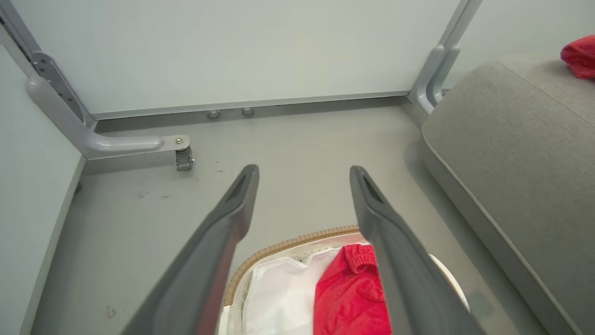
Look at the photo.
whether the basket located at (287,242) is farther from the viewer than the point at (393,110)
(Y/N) N
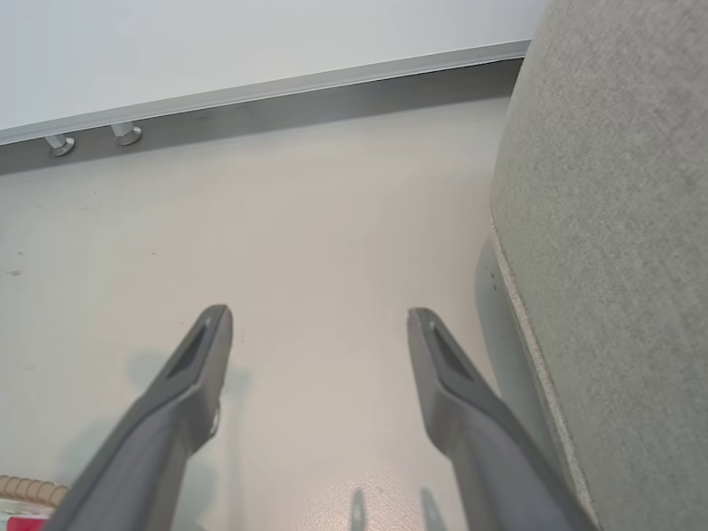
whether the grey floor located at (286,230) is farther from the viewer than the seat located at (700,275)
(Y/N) Y
